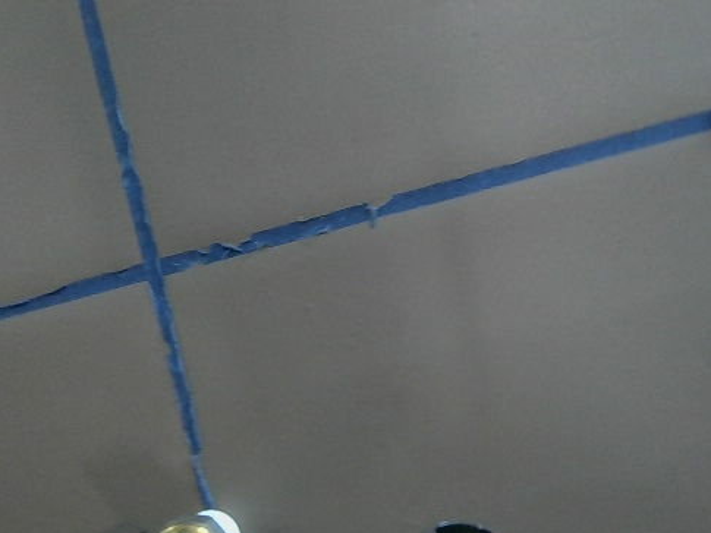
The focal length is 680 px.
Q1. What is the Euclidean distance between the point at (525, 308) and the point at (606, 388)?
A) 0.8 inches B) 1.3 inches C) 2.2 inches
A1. C) 2.2 inches

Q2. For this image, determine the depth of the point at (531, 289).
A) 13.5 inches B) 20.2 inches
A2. A) 13.5 inches

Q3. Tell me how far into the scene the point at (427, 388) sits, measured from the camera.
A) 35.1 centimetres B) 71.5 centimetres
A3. A) 35.1 centimetres

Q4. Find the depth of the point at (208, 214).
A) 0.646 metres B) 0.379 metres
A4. B) 0.379 metres

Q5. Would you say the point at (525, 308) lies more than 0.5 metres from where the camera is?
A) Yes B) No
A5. B) No

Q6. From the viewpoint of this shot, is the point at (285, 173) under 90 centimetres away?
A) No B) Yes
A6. B) Yes

